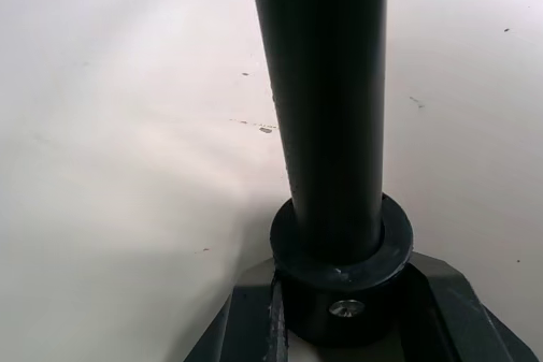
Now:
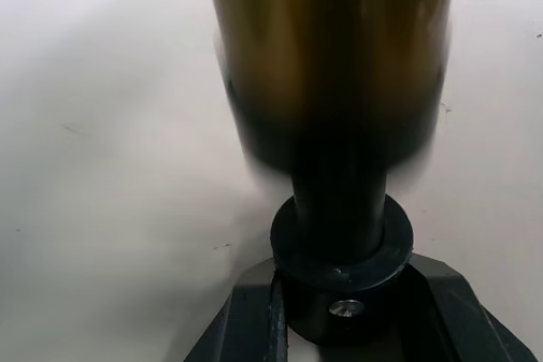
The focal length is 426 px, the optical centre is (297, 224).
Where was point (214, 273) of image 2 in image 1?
[210, 274]
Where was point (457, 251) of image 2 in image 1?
[452, 250]
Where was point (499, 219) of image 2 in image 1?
[492, 217]
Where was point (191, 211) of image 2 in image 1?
[185, 211]
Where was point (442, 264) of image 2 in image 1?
on the gripper
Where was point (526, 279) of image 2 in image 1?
[519, 277]
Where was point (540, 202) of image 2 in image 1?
[531, 200]
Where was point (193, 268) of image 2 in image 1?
[188, 269]
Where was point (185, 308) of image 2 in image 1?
[181, 311]
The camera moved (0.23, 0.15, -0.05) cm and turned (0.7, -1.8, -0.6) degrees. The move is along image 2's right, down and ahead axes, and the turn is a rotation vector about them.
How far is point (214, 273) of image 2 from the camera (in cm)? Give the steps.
Match in image 1: (210, 274)
Lens distortion: small
Corrected for the turn = (210, 274) rotated by (-0.7, 1.8, 0.6) degrees = (223, 278)
Disparity in x = 223 - 214 = 9 px, too small to triangulate
Depth by eye ≈ 11.0 cm
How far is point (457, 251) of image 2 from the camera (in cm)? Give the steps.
Match in image 1: (452, 250)
Lens distortion: small
Corrected for the turn = (452, 250) rotated by (-0.7, 1.8, 0.6) degrees = (467, 257)
Disparity in x = 467 - 457 = 10 px
Pixels from centre = 467 - 297 = 170 px
Depth = (focal length · move right - pixels from centre · move ahead) / disparity = (426 · 0.23 - 170 · (-0.05)) / 10 = (97.98 - (-8.5)) / 10 = 106.48 / 10 = 10.6 cm
